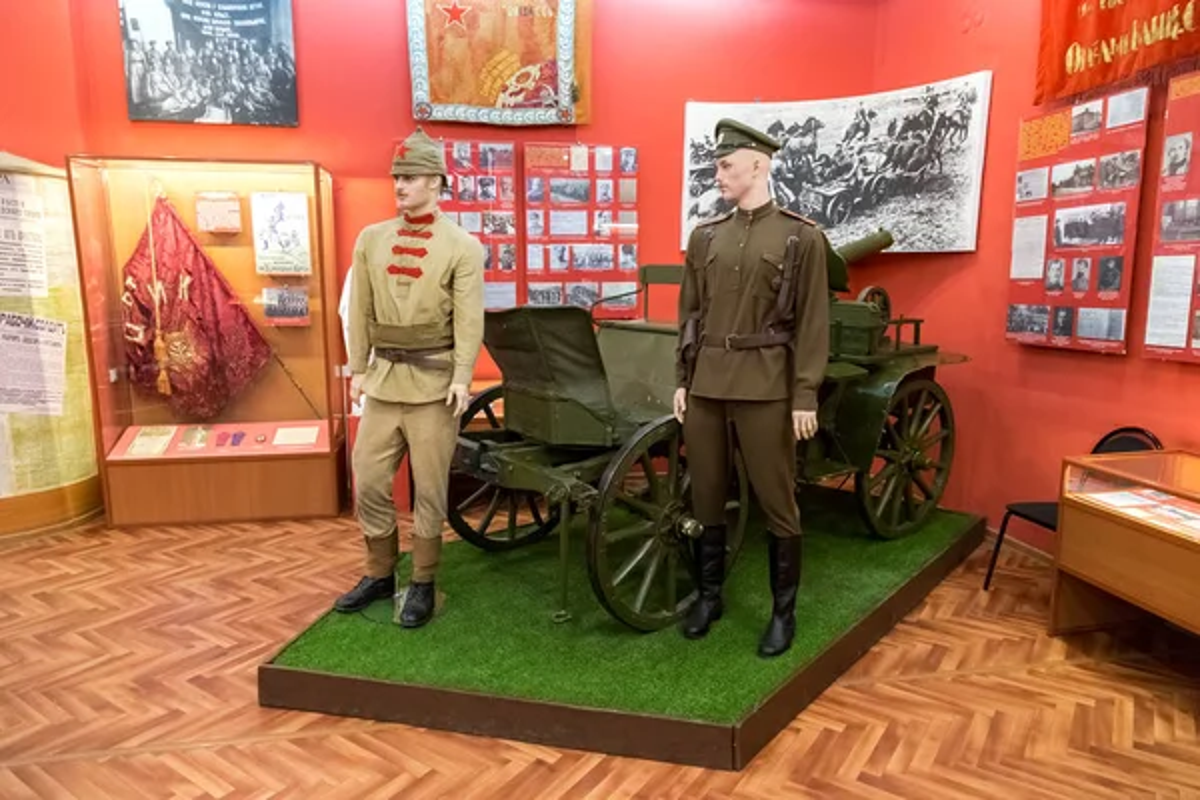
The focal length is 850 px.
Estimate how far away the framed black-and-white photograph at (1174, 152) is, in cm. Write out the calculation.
Endpoints: (1179, 133), (1174, 176)
Actual span ≈ 18.6 cm
Apparent span = sqrt((1179 - 1174)^2 + (176 - 133)^2) = 43 px
Distance from the camera = focal length * actual span / apparent span = 850 * 18.6 / 43 = 367.7 cm
